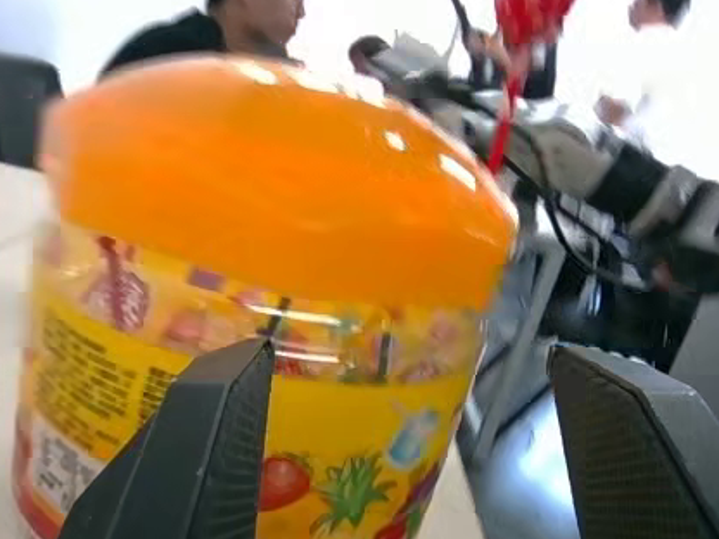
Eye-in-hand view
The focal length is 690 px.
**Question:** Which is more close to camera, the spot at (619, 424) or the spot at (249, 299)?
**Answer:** spot at (619, 424)

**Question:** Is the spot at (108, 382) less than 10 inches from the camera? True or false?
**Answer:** True.

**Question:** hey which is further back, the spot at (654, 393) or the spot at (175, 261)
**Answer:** spot at (175, 261)

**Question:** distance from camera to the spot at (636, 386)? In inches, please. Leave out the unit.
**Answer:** 3.0

